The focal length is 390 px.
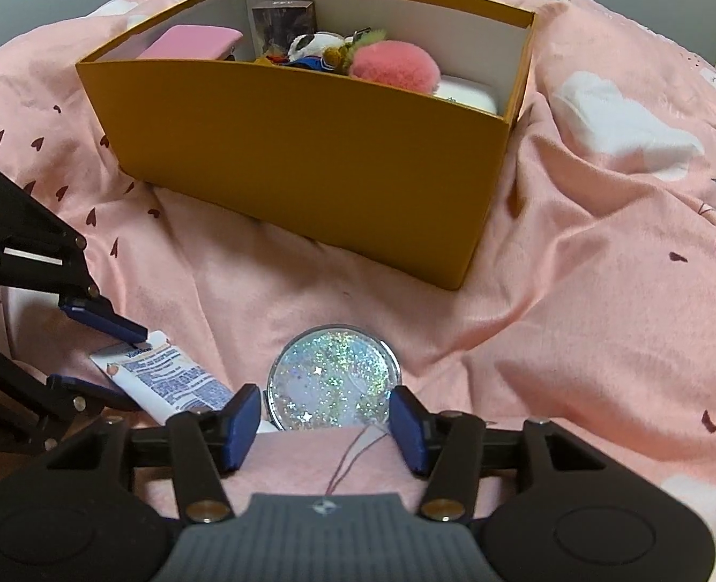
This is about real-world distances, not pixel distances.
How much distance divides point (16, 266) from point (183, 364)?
11.1 cm

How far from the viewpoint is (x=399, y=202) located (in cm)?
19.9

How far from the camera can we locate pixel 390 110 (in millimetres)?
159

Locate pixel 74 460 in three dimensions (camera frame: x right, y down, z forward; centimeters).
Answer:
(-6.1, 3.7, 6.5)

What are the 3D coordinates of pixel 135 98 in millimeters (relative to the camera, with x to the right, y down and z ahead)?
(-146, -131, 216)

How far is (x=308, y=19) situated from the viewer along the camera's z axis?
12.45 inches

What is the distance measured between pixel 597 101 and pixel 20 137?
459 mm

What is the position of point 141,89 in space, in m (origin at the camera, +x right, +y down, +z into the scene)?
(-0.137, -0.132, 0.208)

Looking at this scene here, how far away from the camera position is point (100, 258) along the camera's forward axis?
0.260m

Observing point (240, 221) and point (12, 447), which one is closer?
point (12, 447)

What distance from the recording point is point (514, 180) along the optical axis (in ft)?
0.784

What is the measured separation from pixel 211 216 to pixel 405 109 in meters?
0.175

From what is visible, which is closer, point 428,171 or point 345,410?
point 428,171

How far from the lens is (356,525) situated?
5.2cm

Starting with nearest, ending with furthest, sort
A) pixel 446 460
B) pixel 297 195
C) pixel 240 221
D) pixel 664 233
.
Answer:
1. pixel 446 460
2. pixel 664 233
3. pixel 297 195
4. pixel 240 221

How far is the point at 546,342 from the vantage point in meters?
0.159

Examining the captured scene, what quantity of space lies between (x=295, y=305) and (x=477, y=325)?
105 mm

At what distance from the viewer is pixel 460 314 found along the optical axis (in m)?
0.215

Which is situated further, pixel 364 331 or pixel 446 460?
pixel 364 331

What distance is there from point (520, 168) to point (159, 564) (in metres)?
0.256

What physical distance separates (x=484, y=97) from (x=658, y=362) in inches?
10.96

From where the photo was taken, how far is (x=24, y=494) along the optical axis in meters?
0.044

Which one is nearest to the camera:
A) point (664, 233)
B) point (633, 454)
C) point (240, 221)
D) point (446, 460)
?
point (446, 460)
